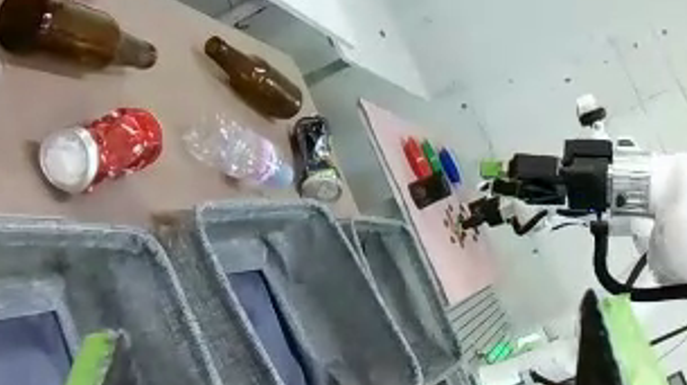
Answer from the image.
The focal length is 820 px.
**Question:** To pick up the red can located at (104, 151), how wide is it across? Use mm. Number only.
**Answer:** 45

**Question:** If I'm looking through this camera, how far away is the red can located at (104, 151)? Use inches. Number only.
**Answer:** 24

